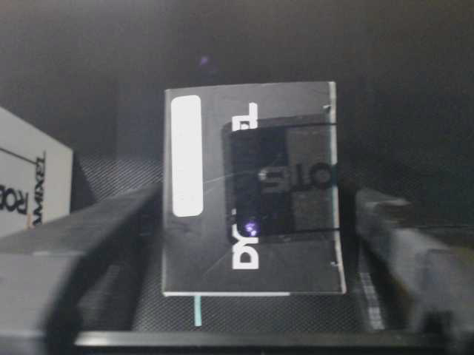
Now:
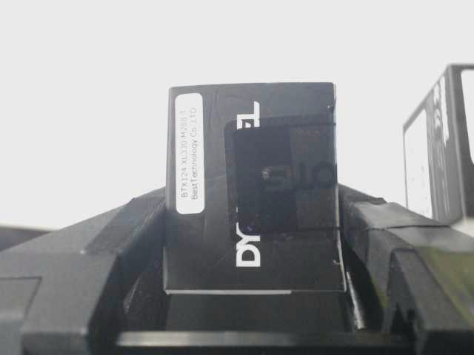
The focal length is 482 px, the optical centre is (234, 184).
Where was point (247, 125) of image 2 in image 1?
moved
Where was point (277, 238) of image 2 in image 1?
moved
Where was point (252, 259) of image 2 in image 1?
moved
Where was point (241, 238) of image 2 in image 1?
moved
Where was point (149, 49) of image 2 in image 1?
out of view
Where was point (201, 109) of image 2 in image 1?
moved
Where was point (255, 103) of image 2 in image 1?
moved
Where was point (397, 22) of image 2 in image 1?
out of view
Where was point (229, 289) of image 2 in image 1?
moved
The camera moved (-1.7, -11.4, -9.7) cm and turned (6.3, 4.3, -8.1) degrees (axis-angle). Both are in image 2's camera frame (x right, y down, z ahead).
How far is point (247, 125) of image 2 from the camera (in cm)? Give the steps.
Same point in image 1: it moved, so can't triangulate
Estimated depth ≈ 13.4 cm
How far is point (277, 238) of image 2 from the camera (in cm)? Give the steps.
Same point in image 1: it moved, so can't triangulate
Estimated depth ≈ 12.9 cm
